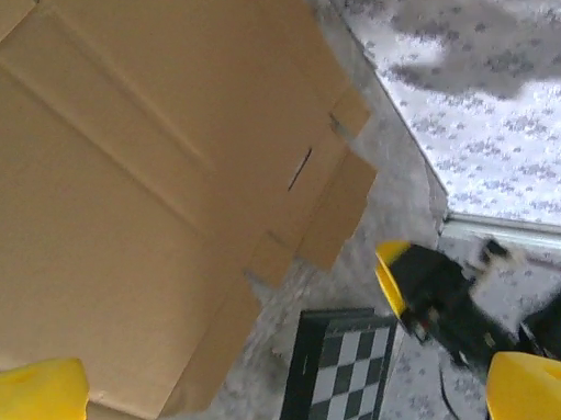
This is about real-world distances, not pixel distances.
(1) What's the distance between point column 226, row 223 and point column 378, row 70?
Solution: 31.0 cm
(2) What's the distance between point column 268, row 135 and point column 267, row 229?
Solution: 9.8 cm
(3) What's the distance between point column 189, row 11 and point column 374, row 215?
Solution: 38.3 cm
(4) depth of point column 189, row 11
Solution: 35.4 cm
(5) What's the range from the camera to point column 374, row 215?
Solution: 62.4 cm
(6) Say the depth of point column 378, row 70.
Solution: 57.1 cm
